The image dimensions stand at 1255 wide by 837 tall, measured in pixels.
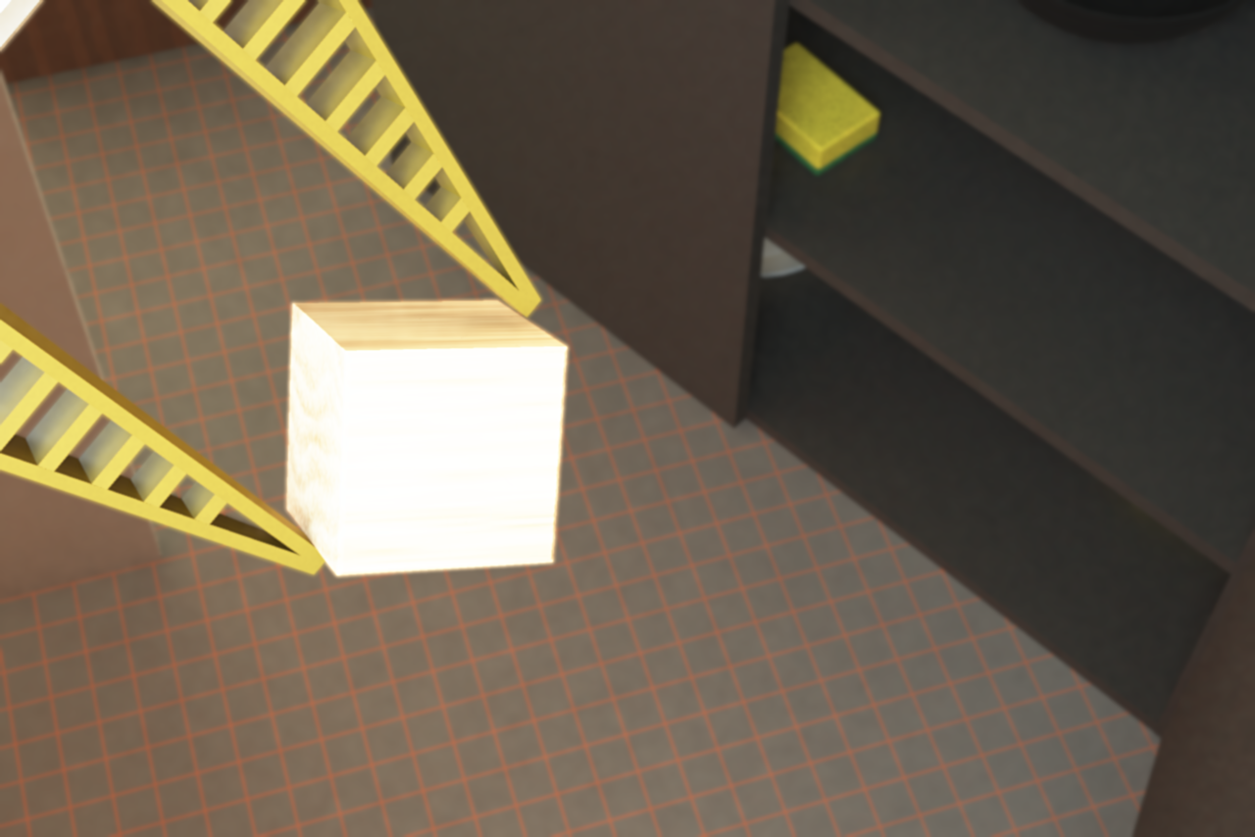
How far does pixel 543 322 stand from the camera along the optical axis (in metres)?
1.656

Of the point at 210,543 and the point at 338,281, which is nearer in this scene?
the point at 210,543

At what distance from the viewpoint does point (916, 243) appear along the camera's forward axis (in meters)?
1.409

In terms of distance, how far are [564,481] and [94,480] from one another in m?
1.257

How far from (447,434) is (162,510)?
4.5cm

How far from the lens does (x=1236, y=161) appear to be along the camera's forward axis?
1164 mm

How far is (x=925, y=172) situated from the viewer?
1.445m

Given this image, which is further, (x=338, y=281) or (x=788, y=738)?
(x=338, y=281)

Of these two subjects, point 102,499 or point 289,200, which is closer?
point 102,499

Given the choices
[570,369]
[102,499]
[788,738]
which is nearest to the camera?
[102,499]

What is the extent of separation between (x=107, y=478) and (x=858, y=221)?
1.136 meters

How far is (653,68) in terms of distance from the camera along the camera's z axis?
53.83 inches

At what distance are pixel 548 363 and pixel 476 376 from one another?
1.2 centimetres

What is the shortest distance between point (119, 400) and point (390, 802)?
44.87 inches

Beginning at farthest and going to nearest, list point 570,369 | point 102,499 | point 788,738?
point 570,369, point 788,738, point 102,499

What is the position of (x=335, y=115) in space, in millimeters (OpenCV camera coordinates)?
(-44, -45, 315)

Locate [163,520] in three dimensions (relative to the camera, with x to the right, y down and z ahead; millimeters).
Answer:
(-71, 16, 323)

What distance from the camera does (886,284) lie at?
1389mm

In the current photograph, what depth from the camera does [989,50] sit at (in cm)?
121.0

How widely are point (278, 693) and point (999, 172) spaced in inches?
24.33

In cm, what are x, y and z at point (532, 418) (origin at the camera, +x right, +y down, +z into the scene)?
(-1.5, 0.0, 32.9)

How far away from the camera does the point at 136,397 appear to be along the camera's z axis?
1.612 metres

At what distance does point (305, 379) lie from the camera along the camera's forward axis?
0.339 meters
